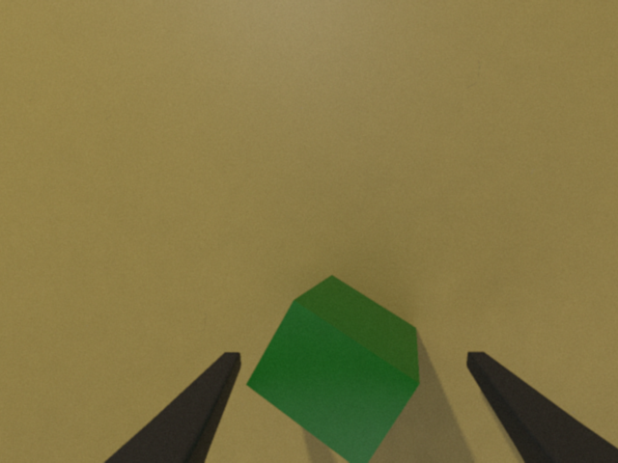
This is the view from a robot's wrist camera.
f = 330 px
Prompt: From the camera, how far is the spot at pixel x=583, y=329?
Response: Close to 13.1 cm.

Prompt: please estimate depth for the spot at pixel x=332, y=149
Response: About 16.2 cm.

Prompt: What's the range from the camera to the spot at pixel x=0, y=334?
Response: About 23.3 cm from the camera.

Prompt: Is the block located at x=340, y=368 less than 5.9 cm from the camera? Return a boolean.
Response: False

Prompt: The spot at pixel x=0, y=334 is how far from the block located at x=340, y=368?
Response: Best guess: 25.2 cm.

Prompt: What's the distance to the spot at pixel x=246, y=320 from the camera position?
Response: The spot at pixel x=246, y=320 sits about 17.8 cm away.

